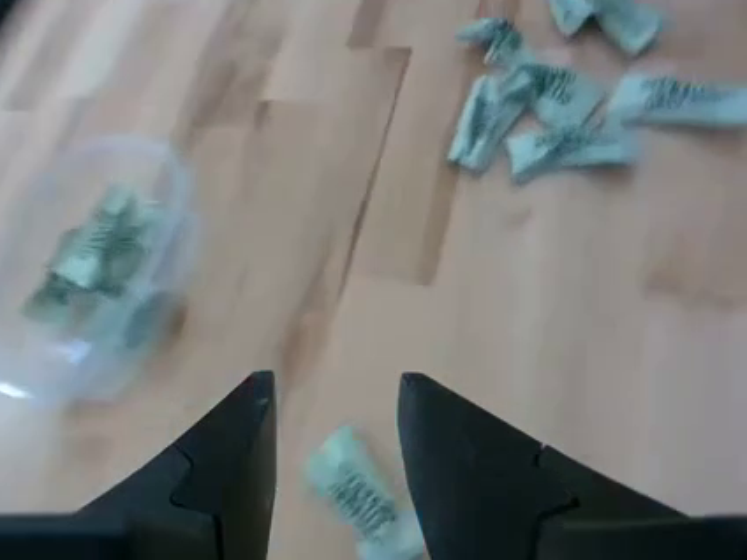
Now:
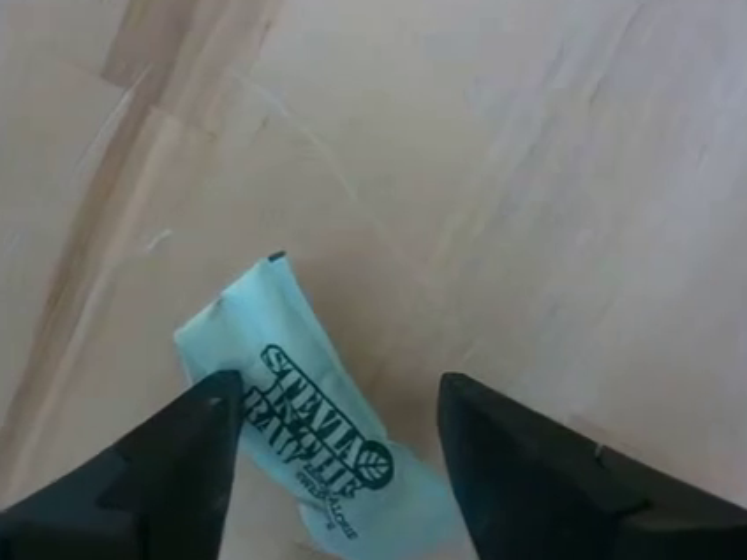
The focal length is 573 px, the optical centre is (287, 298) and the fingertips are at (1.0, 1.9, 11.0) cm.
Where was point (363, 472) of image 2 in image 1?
[383, 513]
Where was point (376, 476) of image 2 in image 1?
[389, 515]
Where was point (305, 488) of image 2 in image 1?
[358, 529]
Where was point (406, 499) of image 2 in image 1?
[403, 527]
